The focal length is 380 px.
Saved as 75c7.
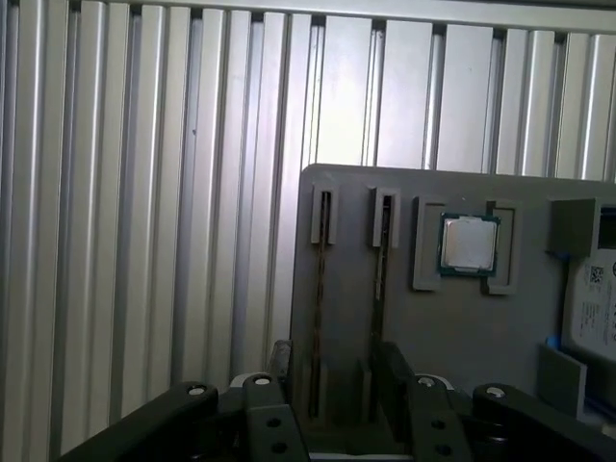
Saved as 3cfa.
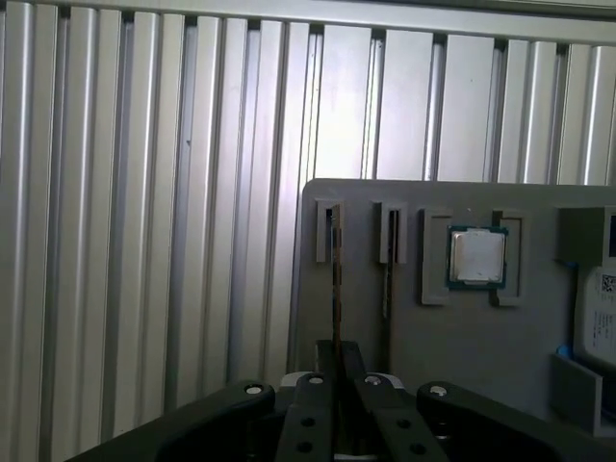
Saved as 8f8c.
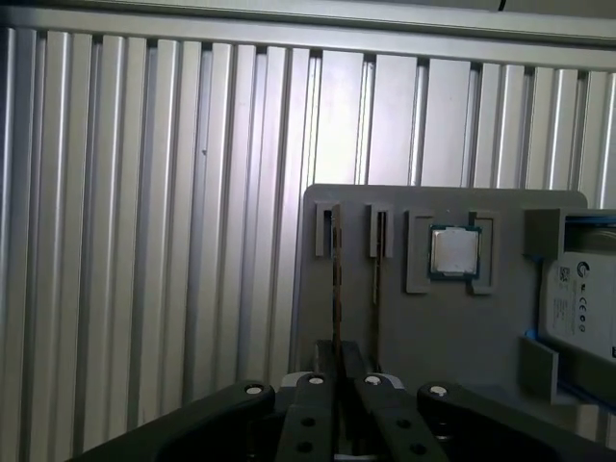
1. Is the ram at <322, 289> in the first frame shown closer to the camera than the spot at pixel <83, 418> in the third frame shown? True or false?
true
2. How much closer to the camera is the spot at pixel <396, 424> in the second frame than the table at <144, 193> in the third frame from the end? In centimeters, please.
15.9 centimeters
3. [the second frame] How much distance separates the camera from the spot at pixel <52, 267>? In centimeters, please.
24.1 centimeters
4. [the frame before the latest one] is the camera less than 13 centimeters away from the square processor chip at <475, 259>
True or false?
false
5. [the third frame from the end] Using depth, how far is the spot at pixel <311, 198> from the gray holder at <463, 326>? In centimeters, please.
12.7 centimeters
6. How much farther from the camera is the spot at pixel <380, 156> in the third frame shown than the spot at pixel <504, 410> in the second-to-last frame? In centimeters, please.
17.5 centimeters
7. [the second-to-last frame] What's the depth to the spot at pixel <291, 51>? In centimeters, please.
23.7 centimeters
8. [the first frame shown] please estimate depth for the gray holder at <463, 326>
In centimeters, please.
24.3 centimeters
